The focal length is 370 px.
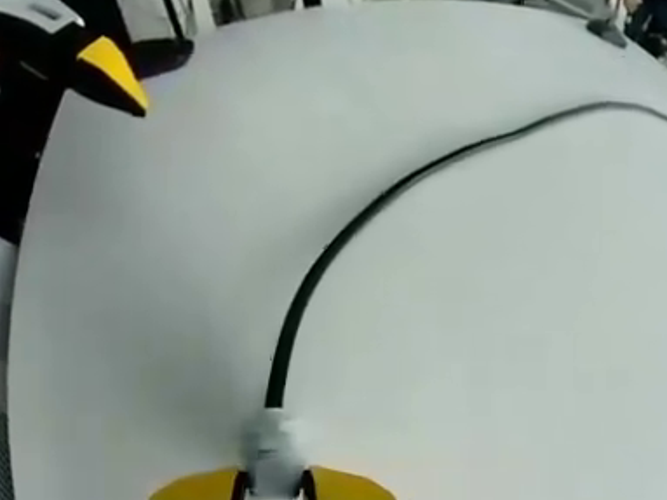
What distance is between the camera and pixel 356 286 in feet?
0.542

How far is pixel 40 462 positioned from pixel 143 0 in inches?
68.21

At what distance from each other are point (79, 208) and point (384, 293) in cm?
20.3

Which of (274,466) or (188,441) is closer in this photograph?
(274,466)

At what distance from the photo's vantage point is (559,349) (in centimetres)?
14.5

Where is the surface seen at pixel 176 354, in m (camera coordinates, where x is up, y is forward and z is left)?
(-0.045, 0.144, 0.067)

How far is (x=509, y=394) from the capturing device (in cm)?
13.3

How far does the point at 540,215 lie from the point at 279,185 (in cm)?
15.5

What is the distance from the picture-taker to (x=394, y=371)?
14.1 centimetres

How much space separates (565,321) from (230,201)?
0.616 ft

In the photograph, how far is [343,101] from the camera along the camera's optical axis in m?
0.263

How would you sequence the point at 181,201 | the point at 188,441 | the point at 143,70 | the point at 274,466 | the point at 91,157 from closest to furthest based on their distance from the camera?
the point at 274,466 < the point at 188,441 < the point at 181,201 < the point at 91,157 < the point at 143,70

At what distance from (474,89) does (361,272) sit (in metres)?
0.219

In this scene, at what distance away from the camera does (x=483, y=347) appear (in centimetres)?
14.6

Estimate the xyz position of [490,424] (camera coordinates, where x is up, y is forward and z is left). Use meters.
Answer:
(-0.066, 0.126, -0.066)

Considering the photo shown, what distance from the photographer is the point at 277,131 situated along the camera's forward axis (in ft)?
0.788

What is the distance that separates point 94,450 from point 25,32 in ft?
0.702

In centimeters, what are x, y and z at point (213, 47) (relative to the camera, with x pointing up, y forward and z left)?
(23.3, 35.7, 12.2)

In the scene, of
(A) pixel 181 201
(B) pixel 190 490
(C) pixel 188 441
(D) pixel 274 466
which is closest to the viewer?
(B) pixel 190 490

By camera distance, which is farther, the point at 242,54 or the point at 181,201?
the point at 242,54

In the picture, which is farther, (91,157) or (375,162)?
(91,157)

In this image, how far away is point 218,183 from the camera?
210 millimetres

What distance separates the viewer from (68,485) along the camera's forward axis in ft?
0.336
